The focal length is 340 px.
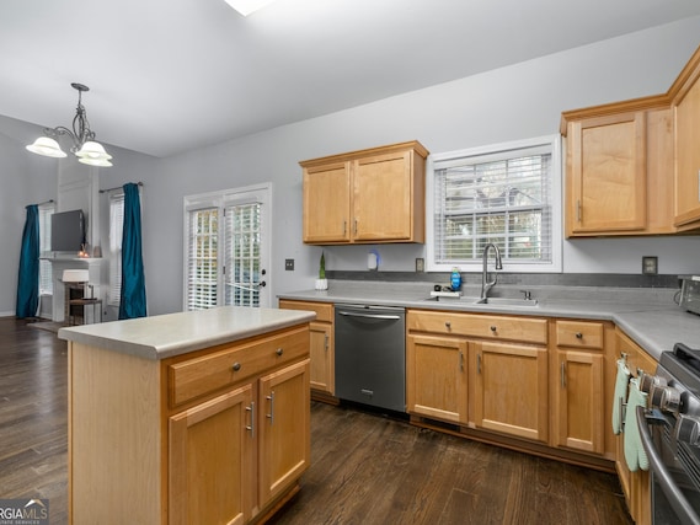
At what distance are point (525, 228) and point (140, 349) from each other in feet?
8.48

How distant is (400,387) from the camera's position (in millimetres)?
2432

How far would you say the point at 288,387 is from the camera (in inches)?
62.6

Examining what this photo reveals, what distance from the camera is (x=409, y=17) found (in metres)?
2.16

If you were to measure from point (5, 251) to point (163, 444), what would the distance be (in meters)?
9.14

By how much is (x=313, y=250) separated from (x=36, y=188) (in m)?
7.70

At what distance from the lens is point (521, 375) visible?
202 cm

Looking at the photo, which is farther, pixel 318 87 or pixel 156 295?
pixel 156 295

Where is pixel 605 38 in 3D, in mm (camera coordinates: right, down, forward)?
(1772, -1549, 2290)

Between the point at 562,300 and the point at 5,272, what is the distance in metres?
10.0

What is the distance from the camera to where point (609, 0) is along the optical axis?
6.43 feet

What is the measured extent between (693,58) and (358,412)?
2.89 m

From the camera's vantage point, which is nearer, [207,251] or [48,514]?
[48,514]

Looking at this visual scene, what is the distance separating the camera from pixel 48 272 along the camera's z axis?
7.48m

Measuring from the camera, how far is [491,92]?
269 cm

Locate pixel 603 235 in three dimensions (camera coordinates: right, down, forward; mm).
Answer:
(1590, -171, 2075)

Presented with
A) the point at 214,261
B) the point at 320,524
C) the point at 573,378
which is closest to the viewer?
the point at 320,524

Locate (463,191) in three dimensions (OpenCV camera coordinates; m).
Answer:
(0.96, -0.60, 2.85)

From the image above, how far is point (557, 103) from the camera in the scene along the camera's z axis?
2451 mm

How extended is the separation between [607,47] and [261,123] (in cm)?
316

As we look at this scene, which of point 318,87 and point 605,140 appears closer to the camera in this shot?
point 605,140

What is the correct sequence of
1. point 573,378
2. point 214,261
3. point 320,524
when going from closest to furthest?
point 320,524 → point 573,378 → point 214,261

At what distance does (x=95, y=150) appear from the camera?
3069 millimetres
